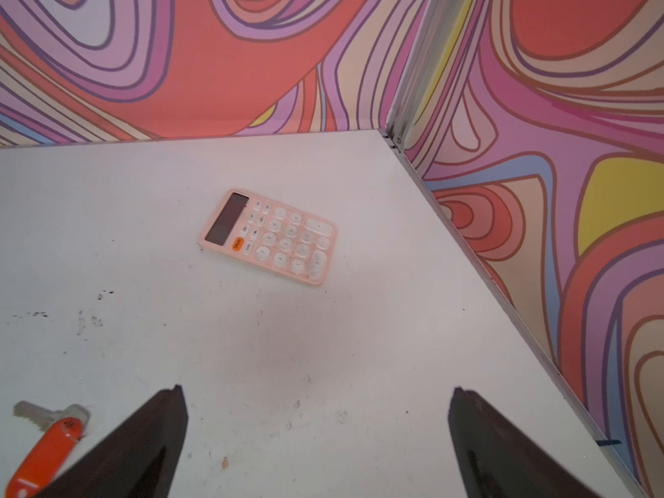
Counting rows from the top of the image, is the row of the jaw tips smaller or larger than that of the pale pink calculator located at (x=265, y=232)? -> Larger
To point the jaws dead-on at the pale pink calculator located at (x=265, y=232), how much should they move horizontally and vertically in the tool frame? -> Left: 0.067 m, down: 0.038 m
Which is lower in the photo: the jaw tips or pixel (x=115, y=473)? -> Pixel (x=115, y=473)
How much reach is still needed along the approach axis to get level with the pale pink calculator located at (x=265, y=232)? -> 0.226 m
